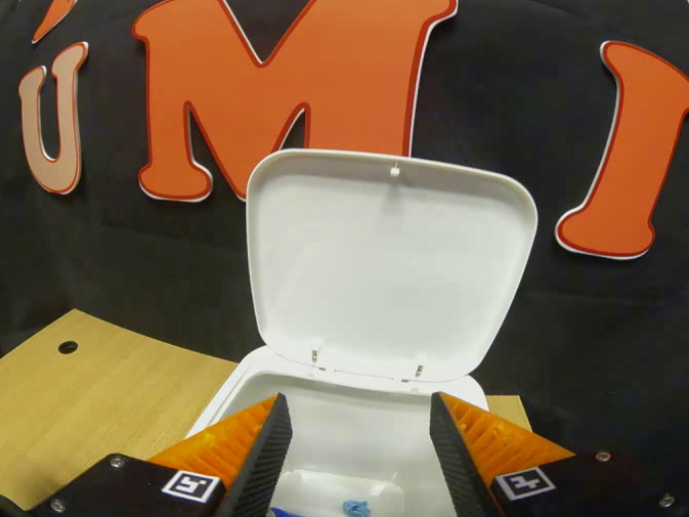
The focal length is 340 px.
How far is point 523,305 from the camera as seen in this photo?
36.3cm

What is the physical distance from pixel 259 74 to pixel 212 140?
9.2 cm

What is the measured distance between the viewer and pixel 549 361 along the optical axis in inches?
16.43

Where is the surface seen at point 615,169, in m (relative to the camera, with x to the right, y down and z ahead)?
(0.279, -0.106, 0.241)

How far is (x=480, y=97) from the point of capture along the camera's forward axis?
0.24 metres

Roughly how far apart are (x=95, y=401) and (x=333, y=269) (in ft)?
1.82

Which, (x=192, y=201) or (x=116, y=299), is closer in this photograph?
(x=192, y=201)

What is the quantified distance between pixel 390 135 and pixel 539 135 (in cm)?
14.3

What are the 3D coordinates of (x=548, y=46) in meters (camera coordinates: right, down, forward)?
(0.185, -0.223, 0.195)

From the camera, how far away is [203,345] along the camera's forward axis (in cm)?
56.0

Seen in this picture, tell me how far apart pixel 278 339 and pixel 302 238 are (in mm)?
104

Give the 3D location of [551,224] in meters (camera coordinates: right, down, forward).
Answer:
(0.217, -0.041, 0.296)

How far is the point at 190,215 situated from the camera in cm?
36.8

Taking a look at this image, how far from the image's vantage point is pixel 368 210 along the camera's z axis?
0.20 m

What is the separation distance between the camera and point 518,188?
0.16 metres

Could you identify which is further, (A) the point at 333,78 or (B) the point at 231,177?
(B) the point at 231,177

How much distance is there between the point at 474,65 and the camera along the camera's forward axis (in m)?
0.23

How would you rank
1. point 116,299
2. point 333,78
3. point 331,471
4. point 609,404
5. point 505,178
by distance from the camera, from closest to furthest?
point 505,178 < point 333,78 < point 331,471 < point 609,404 < point 116,299

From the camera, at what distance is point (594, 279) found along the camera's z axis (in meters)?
0.32

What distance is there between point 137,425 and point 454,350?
507 millimetres

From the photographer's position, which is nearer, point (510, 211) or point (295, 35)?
point (510, 211)

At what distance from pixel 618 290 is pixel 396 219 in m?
0.36

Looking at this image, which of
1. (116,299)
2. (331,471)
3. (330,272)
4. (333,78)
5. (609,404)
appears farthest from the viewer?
(116,299)
